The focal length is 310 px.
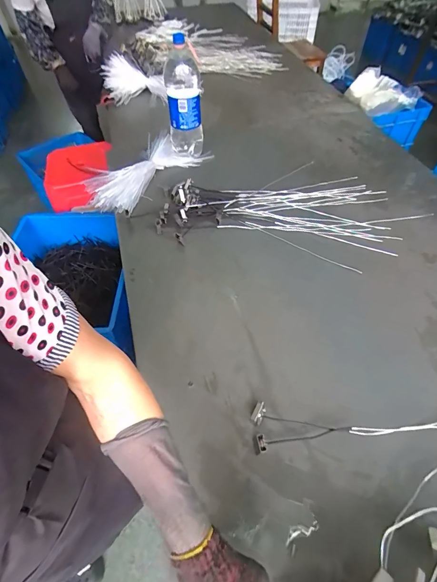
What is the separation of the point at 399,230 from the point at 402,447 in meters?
0.551

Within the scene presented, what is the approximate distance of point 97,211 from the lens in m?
1.207

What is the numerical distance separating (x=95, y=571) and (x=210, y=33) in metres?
2.599

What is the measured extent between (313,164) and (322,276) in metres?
0.483

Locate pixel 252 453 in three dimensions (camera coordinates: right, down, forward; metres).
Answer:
(0.057, 0.274, 0.525)

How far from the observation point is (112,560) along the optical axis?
39.83 inches

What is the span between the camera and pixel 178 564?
13.21 inches

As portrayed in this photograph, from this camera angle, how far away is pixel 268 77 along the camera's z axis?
1.574 meters

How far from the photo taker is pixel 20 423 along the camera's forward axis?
24.2 cm

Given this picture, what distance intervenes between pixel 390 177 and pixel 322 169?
21.0 centimetres

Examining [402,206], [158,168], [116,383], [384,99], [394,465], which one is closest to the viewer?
[116,383]

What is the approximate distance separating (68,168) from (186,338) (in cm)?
104.5

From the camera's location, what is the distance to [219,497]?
501 mm

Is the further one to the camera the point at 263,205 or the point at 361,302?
the point at 263,205

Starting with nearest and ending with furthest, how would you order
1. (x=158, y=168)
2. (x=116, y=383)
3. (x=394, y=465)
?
(x=116, y=383) → (x=394, y=465) → (x=158, y=168)

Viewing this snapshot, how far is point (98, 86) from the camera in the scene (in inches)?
68.45

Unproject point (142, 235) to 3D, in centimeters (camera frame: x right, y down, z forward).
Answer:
(-20.6, -15.1, 84.1)

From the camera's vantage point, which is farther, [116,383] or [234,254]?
[234,254]

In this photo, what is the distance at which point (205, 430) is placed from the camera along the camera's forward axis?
0.550 metres

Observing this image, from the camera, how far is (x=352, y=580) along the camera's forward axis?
42.7 cm

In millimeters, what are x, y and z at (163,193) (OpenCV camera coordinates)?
(-164, -292, 932)

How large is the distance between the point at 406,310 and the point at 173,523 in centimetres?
62.1

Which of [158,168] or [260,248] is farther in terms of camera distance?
[158,168]
